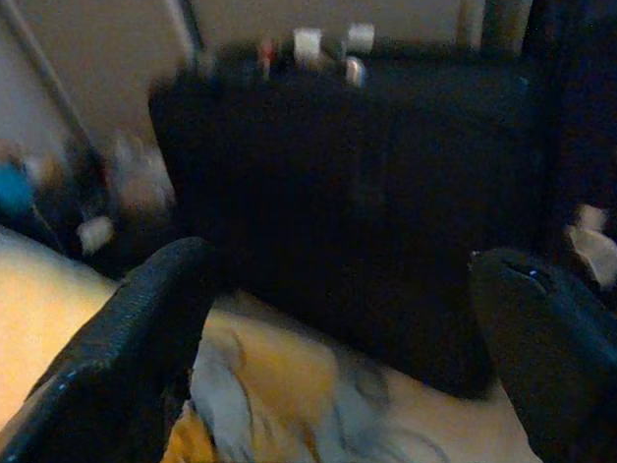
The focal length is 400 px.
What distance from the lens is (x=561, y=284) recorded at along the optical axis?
0.072 m

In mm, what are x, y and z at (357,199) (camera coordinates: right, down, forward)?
(54, -36, 443)

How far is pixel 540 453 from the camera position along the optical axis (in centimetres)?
7.4

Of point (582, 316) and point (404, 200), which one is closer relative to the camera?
point (582, 316)

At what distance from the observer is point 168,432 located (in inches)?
2.93

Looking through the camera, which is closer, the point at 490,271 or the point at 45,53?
the point at 490,271

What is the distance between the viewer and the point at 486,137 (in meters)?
0.348

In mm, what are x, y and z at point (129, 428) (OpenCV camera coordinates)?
(-28, 31, 63)

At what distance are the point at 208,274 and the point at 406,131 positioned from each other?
33.2 centimetres

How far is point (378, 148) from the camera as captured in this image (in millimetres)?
402

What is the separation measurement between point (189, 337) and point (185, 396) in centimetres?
1.2

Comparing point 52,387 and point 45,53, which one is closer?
point 52,387

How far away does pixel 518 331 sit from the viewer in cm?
8.0

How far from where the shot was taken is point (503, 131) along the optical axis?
34.3cm

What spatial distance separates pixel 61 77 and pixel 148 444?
1.290m

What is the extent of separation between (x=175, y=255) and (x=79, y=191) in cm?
96.6

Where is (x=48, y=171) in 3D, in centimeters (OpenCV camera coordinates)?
(-61.0, -14.1, 94.3)

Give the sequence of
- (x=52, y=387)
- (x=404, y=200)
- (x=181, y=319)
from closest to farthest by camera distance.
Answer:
(x=52, y=387)
(x=181, y=319)
(x=404, y=200)

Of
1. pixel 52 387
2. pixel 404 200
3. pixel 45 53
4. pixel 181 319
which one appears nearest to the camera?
pixel 52 387

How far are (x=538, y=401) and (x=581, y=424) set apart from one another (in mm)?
11

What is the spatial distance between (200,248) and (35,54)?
127.2cm

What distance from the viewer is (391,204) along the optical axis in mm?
421

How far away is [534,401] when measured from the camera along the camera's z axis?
0.249ft
